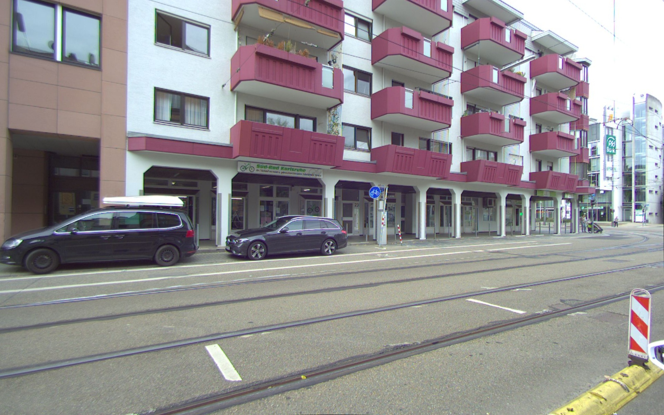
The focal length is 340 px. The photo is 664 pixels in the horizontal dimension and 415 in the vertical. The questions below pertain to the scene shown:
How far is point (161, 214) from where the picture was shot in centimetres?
1045

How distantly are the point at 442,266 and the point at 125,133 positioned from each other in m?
11.4

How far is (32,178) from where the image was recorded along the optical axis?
1353 cm

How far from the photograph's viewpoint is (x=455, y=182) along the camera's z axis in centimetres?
2167

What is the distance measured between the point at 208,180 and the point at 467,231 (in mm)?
18670

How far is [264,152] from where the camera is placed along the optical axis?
1336cm

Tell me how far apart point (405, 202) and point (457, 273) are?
1738 cm

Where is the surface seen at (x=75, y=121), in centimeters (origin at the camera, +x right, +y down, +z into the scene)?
(-846, -278, 1112)

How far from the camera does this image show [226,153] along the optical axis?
1329 centimetres

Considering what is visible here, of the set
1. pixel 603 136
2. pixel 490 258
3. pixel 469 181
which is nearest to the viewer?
pixel 490 258

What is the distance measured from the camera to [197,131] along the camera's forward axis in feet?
43.3

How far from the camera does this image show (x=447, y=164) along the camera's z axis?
1915cm

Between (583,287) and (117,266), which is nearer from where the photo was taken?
(583,287)

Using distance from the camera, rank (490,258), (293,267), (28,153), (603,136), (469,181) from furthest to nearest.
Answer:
(603,136), (469,181), (28,153), (490,258), (293,267)

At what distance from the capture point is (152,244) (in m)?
10.1

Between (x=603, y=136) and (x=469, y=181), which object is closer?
(x=469, y=181)

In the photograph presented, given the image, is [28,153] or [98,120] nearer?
[98,120]

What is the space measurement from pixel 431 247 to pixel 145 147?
464 inches

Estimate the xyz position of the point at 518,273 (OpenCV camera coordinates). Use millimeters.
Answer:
(4517, 1498, 8373)

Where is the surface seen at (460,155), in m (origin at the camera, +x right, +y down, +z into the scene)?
(8.11, -3.34, 21.84)

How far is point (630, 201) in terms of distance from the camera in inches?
2739

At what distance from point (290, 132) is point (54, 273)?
8778mm

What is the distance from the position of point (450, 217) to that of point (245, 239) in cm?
1466
